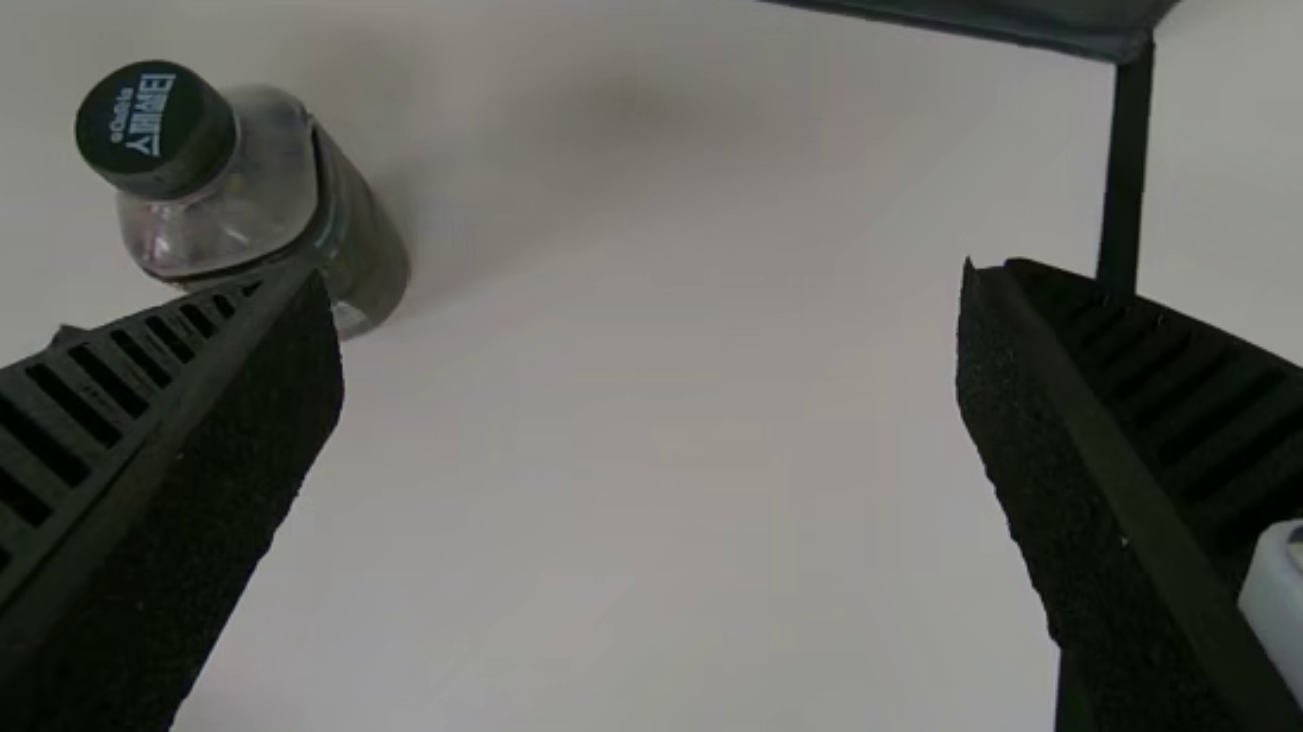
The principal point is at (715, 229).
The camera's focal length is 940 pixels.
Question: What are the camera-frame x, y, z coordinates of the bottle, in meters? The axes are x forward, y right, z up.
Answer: (0.292, -0.153, 0.015)

